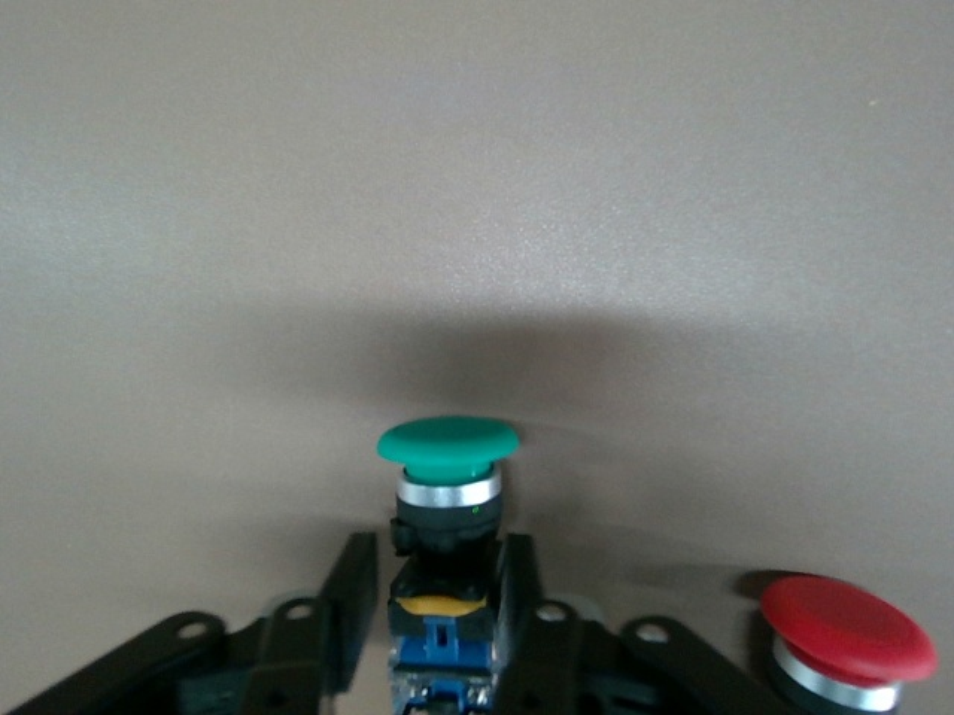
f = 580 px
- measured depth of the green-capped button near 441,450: 14.7 cm
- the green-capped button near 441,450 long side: 3.6 cm
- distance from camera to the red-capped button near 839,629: 14.4 cm
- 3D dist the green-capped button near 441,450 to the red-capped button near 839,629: 11.0 cm
